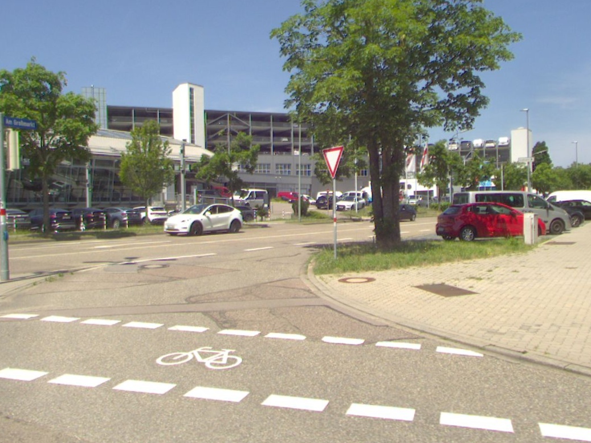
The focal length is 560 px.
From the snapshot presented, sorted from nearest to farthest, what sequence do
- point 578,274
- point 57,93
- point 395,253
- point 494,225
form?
1. point 578,274
2. point 395,253
3. point 494,225
4. point 57,93

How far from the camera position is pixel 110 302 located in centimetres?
922

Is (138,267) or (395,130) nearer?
(138,267)

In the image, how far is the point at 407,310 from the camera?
8.53 meters

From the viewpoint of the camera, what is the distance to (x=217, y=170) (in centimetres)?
3459

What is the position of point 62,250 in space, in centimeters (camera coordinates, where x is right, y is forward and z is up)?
(-833, 2008, -101)

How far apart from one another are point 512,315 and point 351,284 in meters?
3.73

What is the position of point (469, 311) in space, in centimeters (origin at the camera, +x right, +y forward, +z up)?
(257, 826, -127)

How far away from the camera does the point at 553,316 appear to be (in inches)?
303

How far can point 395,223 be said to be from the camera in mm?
16395

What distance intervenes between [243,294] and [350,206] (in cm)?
4994

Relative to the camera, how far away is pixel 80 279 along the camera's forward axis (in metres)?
12.1

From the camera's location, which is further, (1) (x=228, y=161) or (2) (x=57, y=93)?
(1) (x=228, y=161)

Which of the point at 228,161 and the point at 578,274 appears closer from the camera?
the point at 578,274

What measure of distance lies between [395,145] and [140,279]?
857cm

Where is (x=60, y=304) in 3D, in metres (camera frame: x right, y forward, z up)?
(-3.79, 9.05, -1.29)

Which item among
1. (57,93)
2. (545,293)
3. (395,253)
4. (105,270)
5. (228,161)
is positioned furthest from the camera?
(228,161)

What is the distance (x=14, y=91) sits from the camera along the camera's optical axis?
26.3 metres

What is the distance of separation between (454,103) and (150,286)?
1107 cm

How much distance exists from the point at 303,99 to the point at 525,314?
12.5m

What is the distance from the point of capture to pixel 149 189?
118ft

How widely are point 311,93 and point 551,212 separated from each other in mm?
13392

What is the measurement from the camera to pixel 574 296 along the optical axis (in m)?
8.96
